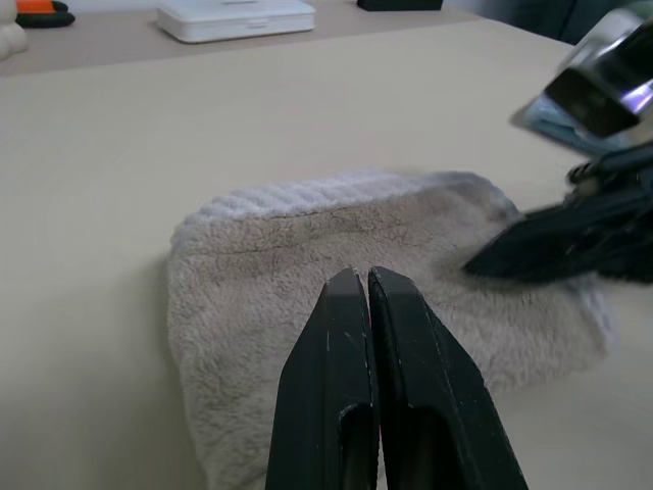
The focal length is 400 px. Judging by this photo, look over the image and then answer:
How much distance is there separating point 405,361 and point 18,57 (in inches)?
18.39

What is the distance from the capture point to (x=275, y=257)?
0.159 metres

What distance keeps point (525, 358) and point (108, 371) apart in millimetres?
149

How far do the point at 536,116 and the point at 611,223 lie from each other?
0.806 feet

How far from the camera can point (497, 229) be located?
18.6 cm

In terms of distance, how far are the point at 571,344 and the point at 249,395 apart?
0.121 metres

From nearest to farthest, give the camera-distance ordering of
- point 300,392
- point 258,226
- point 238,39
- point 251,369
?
point 300,392
point 251,369
point 258,226
point 238,39

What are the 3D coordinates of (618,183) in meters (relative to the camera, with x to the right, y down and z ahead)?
(0.115, -0.025, 0.157)

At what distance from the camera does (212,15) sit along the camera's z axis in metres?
0.447

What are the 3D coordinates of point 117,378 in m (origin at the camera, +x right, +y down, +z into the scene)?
(-0.072, 0.046, 0.138)

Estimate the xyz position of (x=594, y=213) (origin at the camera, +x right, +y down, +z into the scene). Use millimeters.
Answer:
(98, -12, 147)

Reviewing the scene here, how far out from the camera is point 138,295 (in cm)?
16.8

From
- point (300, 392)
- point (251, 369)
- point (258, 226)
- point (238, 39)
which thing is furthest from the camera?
point (238, 39)

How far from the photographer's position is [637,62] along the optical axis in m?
0.151

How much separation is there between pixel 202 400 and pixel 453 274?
0.105m

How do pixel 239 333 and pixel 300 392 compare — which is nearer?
pixel 300 392

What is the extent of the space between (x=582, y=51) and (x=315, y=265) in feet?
0.474

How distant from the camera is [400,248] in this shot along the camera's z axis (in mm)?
172

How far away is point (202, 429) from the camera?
0.367 feet

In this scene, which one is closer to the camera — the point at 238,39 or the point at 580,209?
the point at 580,209

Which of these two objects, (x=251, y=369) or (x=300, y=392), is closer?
(x=300, y=392)

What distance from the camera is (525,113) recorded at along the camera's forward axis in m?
0.362

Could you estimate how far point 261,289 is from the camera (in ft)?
0.490
